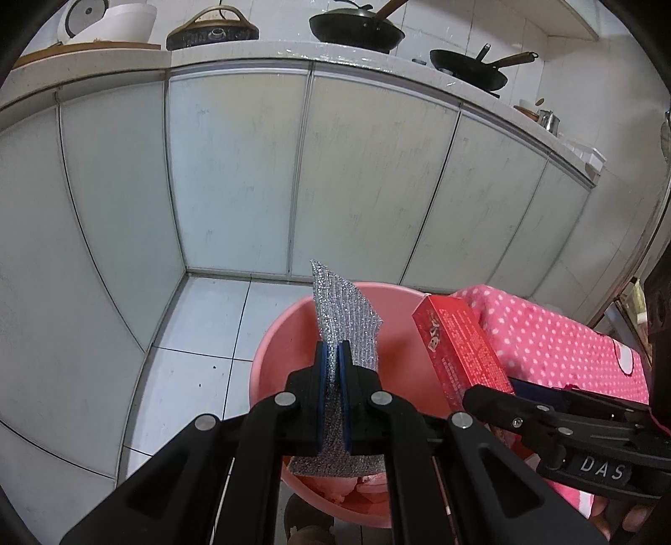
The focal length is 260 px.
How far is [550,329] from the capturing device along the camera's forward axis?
0.254 meters

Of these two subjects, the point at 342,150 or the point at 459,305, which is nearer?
the point at 459,305

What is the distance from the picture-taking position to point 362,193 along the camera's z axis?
2.212 feet

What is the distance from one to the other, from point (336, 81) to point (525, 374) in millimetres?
651

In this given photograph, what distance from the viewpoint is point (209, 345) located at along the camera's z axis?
2.226ft

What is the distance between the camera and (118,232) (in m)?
0.404

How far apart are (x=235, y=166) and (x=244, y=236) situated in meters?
0.223

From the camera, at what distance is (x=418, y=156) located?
1.968 feet

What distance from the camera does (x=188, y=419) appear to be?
51.2 cm

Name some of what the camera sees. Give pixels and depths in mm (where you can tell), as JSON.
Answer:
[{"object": "silvery padded sheet", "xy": [344, 318], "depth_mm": 146}, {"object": "pink plastic basin", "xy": [268, 369], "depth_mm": 186}, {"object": "rice cooker", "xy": [105, 21]}]

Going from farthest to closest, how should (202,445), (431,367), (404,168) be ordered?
(404,168) → (431,367) → (202,445)

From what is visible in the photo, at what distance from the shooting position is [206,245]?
75.7 cm

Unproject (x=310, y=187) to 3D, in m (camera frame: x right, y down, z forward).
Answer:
(-0.063, -0.260, 0.655)

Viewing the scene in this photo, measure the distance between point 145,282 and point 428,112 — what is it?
2.783 feet

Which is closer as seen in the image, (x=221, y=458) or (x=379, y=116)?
(x=221, y=458)

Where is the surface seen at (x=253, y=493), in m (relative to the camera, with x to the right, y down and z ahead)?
(-0.018, 0.046, 0.041)

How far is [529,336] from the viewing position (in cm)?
24.0

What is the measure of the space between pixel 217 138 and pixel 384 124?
423 millimetres
